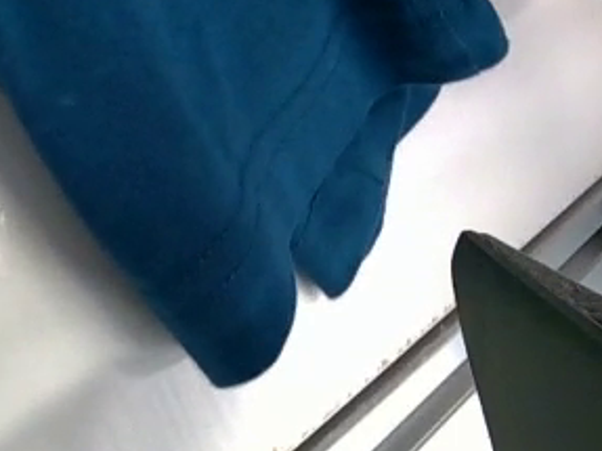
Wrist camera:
Question: Give a pixel on any hem, and its distance along the optical axis in centimetres.
Answer: (246, 336), 16.1 cm

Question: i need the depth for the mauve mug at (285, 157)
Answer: Mauve mug not found

